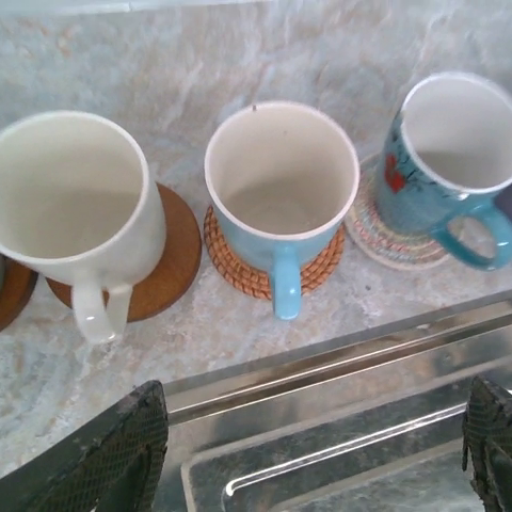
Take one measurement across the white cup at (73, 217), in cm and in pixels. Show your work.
True size ~ 7.6 cm
Edge pixels: (27, 266), (140, 149)
Size in the image = sqrt((140 - 27)**2 + (266 - 149)**2) = 163 px
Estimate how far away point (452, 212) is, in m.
0.26
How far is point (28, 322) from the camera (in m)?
0.28
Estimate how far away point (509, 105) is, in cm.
25.6
